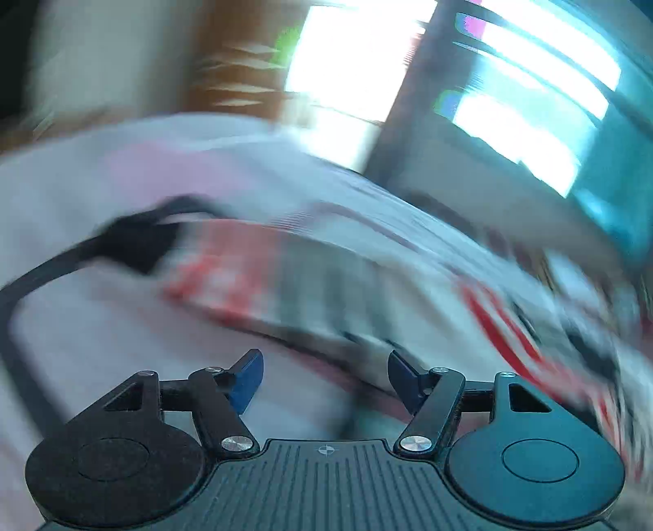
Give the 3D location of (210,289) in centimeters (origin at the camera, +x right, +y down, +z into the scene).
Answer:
(-7.3, 0.5, 18.0)

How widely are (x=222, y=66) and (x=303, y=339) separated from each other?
1.780 m

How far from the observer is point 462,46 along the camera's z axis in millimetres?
1251

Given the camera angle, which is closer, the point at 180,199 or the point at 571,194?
the point at 180,199

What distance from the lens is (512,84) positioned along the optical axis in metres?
1.333

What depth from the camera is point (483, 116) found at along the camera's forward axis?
4.929 ft

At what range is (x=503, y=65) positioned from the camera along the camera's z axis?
50.63 inches

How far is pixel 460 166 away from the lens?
162.3cm

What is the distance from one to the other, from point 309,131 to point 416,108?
2051 mm

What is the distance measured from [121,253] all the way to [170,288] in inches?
2.03

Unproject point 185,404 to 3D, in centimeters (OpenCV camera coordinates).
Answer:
(-4.3, 3.7, 8.0)

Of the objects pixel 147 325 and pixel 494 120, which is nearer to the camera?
pixel 147 325

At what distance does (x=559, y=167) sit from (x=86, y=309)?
87.86 inches

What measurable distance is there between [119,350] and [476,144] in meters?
1.934

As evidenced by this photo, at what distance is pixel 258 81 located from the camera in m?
1.603

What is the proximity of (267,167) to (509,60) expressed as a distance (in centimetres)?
193.9

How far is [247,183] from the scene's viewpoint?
31.8 centimetres

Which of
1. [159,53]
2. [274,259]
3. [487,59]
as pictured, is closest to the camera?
[274,259]

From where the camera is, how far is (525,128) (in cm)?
144.3

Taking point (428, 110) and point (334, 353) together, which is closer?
point (334, 353)

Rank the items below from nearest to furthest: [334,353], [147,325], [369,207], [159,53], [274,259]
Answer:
[147,325] → [334,353] → [274,259] → [369,207] → [159,53]

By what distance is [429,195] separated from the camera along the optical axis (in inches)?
68.76

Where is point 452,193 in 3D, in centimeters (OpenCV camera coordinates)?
(76.0, -53.7, 169.8)
